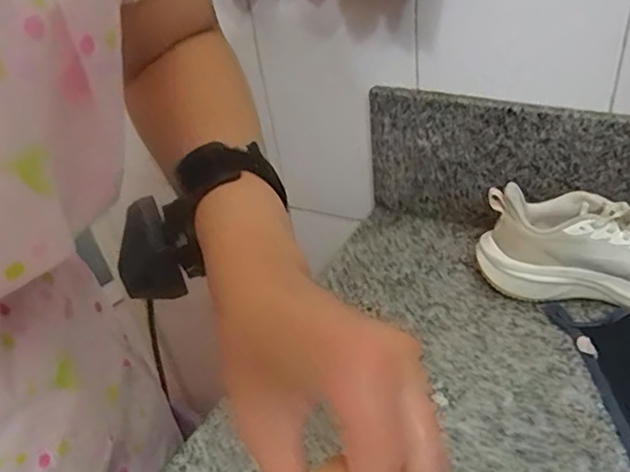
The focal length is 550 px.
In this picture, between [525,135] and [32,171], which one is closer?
[32,171]

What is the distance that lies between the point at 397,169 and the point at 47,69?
1.524 ft

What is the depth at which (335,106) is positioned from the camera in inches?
26.08

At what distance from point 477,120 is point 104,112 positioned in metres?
0.408

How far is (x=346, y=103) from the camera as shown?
0.651m

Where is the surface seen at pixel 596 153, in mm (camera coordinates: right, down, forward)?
(280, -81, 530)

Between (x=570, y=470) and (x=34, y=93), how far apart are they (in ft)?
1.327

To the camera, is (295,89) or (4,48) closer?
(4,48)

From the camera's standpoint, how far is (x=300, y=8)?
2.056ft

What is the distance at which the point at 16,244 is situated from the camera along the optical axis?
0.786 ft

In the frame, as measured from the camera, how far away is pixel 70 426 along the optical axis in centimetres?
34.2

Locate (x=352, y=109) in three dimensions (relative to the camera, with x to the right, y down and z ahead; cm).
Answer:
(4.6, -14.4, 64.8)

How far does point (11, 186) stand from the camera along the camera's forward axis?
230mm

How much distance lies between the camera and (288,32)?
0.652m

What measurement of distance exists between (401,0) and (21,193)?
44.2 centimetres

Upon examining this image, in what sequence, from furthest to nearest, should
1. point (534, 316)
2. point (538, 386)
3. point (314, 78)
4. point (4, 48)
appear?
point (314, 78) > point (534, 316) > point (538, 386) > point (4, 48)

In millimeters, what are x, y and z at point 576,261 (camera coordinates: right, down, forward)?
(246, 24, 496)

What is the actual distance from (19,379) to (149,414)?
0.207 metres

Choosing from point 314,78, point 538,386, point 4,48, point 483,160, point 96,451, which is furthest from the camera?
point 314,78

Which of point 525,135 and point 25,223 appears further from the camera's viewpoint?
point 525,135

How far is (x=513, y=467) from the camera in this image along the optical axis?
0.391 metres

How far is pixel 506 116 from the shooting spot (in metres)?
0.558

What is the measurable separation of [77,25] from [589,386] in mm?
437
